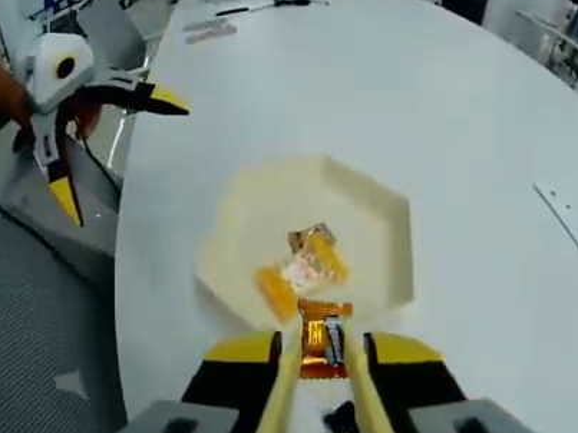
Q: How far from the camera would you say the hexagonal cream container at (377, 225) is? In metres, please.
A: 0.316
Q: Calculate the distance from the small orange-and-dark wrapped snack at (323, 340) to the spot at (547, 102). In metres, please.
A: 0.798
Q: What depth would a depth sensor at the camera report for the spot at (254, 191)? In metres, please.
A: 0.340
Q: When you look at this photo, can you tell me which of the two, the small orange-and-dark wrapped snack at (323, 340) or the spot at (547, 102), is positioned farther away from the camera that took it?
A: spot at (547, 102)
Q: So is the spot at (270, 111) further from the camera than 0.21 meters, would you say?
A: yes
Q: How far from the camera would you say the spot at (418, 189) is? In metres, please.
A: 0.353
Q: Guess how far the spot at (429, 48) is from the lens. In metres, please.
A: 0.648
